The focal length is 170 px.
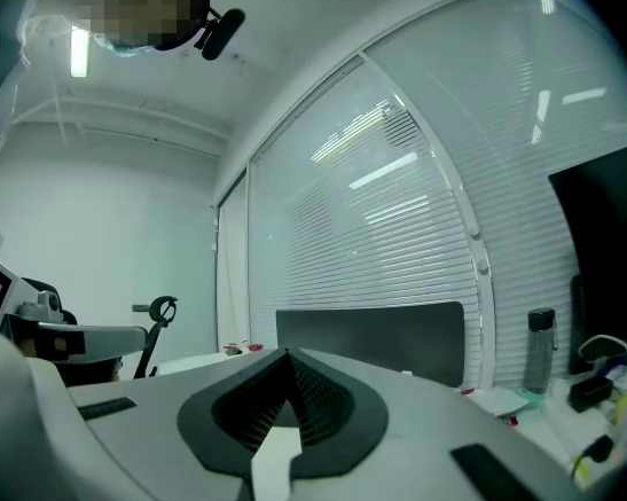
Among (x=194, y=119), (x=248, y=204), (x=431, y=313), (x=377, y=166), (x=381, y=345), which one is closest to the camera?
(x=431, y=313)

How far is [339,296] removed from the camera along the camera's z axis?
25.93 inches

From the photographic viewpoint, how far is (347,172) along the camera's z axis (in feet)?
2.375

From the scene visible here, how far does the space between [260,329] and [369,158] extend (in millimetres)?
1075

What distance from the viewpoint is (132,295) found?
1.081 m

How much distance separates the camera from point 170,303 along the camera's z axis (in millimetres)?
784

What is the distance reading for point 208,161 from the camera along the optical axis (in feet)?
6.785

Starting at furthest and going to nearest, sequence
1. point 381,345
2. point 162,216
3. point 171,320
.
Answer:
point 162,216 → point 171,320 → point 381,345

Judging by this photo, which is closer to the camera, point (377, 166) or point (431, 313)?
point (431, 313)

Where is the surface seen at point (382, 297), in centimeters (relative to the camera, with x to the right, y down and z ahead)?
(22.9, 15.2, 54.7)

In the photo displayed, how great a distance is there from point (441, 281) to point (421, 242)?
5.07 inches

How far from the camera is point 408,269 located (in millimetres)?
507

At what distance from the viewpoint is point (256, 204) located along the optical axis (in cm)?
125.0

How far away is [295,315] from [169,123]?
9.414 feet

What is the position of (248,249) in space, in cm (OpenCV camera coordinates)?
(-48.3, -1.2, 122.4)

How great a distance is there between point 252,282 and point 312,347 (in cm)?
64.4

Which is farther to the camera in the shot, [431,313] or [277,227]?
[277,227]

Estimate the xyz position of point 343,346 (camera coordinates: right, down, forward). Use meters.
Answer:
(0.113, 0.342, 0.568)

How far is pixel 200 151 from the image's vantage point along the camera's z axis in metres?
1.996

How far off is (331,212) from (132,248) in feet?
6.277

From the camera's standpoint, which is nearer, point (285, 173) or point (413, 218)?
point (413, 218)

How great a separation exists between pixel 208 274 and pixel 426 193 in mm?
2004

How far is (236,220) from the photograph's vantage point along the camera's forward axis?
171.4 cm
